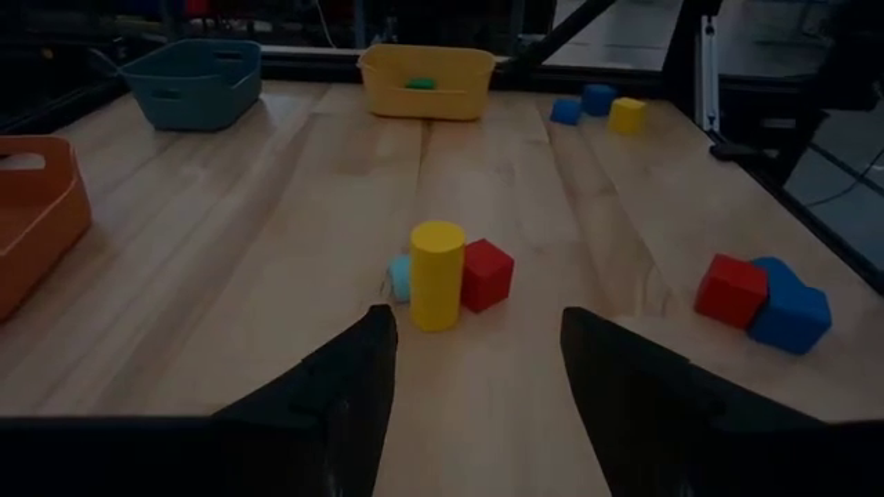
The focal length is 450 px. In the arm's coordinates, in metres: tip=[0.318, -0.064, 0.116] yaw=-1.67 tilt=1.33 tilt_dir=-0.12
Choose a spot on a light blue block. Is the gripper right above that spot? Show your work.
Light blue block: at (397, 268)
Going straight down, the gripper lands: below the image
Gap right in the image: about -0.034 m
Gap up in the image: about 0.147 m
Image right, in the arm's axes = (cos(yaw), sin(yaw)) = (cos(-1.67), sin(-1.67)) = (-0.099, -0.995)
Image up, in the arm's axes = (-sin(yaw), cos(yaw)) = (0.995, -0.099)
Move = gap right * image right + gap up * image up = -0.034 * (-0.099, -0.995) + 0.147 * (0.995, -0.099) = (0.150, 0.019) m
Goal = tip + move = (0.318, -0.064) + (0.150, 0.019) = (0.468, -0.045) m
Length of the move = sqrt(0.150^2 + 0.019^2) = 0.151 m
Lined up (within 0.02 m)? 0.151 >= 0.02, so no
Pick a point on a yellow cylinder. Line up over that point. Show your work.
Yellow cylinder: at (437, 235)
Going straight down, the gripper lands: below the image
Gap right in the image: about -0.011 m
Gap up in the image: about 0.122 m
Image right, in the arm's axes = (cos(yaw), sin(yaw)) = (cos(-1.67), sin(-1.67)) = (-0.099, -0.995)
Image up, in the arm's axes = (-sin(yaw), cos(yaw)) = (0.995, -0.099)
Move = gap right * image right + gap up * image up = -0.011 * (-0.099, -0.995) + 0.122 * (0.995, -0.099) = (0.122, -0.001) m
Goal = tip + move = (0.318, -0.064) + (0.122, -0.001) = (0.440, -0.065) m
Length of the move = sqrt(0.122^2 + (-0.001)^2) = 0.122 m
Lined up before the move (within 0.02 m)? 0.122 >= 0.02, so no
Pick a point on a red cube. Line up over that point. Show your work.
Red cube: at (489, 264)
Going straight down, the gripper lands: below the image
Gap right in the image: about 0.021 m
Gap up in the image: about 0.138 m
Image right, in the arm's axes = (cos(yaw), sin(yaw)) = (cos(-1.67), sin(-1.67)) = (-0.099, -0.995)
Image up, in the arm's axes = (-sin(yaw), cos(yaw)) = (0.995, -0.099)
Move = gap right * image right + gap up * image up = 0.021 * (-0.099, -0.995) + 0.138 * (0.995, -0.099) = (0.135, -0.035) m
Goal = tip + move = (0.318, -0.064) + (0.135, -0.035) = (0.453, -0.099) m
Length of the move = sqrt(0.135^2 + (-0.035)^2) = 0.139 m
Lined up before the move (within 0.02 m)? 0.139 >= 0.02, so no
